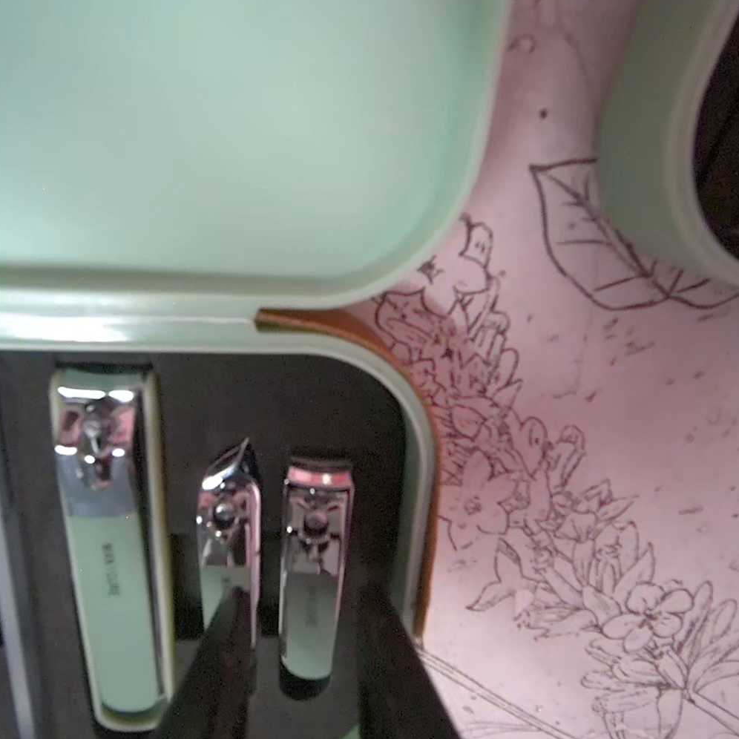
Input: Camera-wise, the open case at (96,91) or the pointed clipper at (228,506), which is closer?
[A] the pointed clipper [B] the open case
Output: [B] the open case
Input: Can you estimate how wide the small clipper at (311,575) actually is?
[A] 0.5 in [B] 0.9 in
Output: [A] 0.5 in
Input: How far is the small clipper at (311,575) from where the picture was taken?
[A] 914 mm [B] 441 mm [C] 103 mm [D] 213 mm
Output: [C] 103 mm
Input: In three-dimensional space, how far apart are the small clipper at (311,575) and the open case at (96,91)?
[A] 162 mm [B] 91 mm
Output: [B] 91 mm
